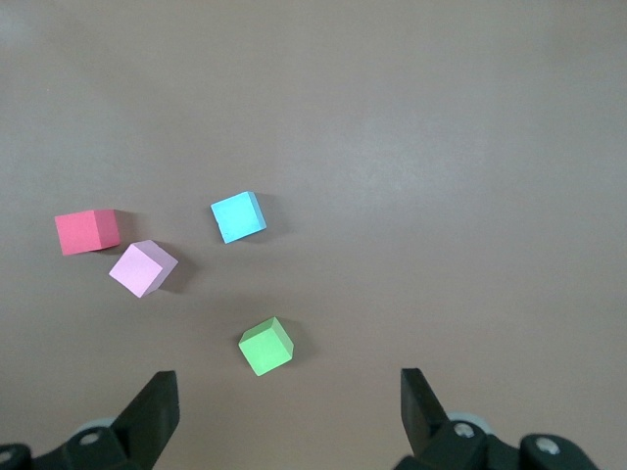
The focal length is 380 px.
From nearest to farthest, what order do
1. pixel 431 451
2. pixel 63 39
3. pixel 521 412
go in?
pixel 431 451 → pixel 63 39 → pixel 521 412

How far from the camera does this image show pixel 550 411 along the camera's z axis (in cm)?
64.4

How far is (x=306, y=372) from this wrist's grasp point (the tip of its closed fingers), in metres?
0.505

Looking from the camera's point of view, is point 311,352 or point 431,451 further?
point 311,352

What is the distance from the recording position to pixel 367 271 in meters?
0.623

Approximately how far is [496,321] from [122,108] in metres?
0.702

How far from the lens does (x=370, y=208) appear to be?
2.014 feet

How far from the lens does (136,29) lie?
591mm

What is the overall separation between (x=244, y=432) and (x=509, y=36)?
782 mm

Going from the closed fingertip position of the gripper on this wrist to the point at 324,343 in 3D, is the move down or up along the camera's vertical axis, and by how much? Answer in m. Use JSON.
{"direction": "down", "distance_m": 0.119}

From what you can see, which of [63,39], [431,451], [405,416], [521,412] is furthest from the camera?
[521,412]

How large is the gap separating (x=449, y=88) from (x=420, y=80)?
47mm

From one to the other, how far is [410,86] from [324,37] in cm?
15.6

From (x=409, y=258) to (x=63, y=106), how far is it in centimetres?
60.9

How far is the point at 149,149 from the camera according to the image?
60.7 centimetres

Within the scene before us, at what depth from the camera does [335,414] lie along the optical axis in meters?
0.646

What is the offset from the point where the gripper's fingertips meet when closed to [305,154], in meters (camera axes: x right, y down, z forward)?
(-0.006, -0.191, 0.443)

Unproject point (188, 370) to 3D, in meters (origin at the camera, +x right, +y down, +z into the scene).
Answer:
(-0.216, 0.228, 0.640)

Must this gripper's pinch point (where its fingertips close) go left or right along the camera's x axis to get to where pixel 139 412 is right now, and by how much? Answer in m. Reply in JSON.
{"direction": "left", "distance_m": 0.044}

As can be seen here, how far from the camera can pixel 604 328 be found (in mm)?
629

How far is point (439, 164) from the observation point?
60.7cm

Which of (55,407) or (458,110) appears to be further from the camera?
(55,407)

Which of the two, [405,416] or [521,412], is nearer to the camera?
[405,416]

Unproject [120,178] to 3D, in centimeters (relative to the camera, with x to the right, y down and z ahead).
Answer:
(-31.7, -9.4, 61.1)

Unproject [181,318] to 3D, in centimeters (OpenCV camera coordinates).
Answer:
(-22.4, 13.7, 63.2)

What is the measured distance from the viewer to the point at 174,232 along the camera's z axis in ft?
2.030

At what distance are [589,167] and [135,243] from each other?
748mm
